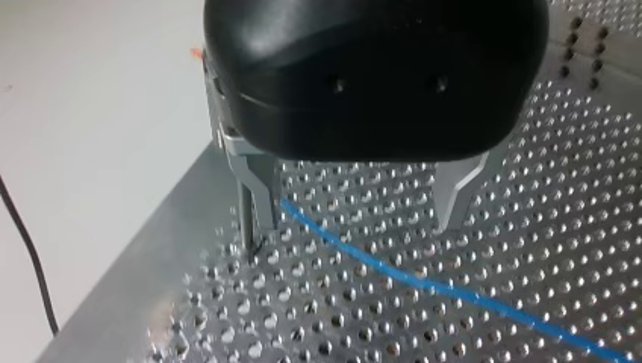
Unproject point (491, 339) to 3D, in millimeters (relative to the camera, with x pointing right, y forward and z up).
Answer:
(112, 313, -97)

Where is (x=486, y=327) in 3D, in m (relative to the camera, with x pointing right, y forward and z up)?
(0.110, 0.317, -0.091)

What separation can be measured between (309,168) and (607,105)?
307 mm

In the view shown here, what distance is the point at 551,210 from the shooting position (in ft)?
1.241

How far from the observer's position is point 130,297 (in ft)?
0.987

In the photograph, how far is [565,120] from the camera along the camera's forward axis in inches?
17.02

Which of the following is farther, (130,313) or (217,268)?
(217,268)

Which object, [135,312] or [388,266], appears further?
[388,266]

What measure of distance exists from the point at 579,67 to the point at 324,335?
385 millimetres

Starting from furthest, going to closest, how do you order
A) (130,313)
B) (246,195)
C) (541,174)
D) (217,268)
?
(541,174) > (217,268) > (130,313) > (246,195)

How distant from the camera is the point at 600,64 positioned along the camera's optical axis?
0.479 m

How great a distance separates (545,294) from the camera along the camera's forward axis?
0.336 m

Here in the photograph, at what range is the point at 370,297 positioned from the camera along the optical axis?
1.047 ft

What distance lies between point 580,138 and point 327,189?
0.800ft

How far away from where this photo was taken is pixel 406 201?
0.366 m

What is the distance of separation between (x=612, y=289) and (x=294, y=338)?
24.0cm

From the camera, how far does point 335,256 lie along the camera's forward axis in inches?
13.17

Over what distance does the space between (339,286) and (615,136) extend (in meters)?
0.305

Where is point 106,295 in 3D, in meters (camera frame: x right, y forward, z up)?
(-0.142, 0.300, -0.065)

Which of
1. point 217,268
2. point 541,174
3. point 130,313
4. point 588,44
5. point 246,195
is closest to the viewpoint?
point 246,195

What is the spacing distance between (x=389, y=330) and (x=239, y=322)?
0.100 metres

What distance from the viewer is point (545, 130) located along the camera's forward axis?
42.2cm
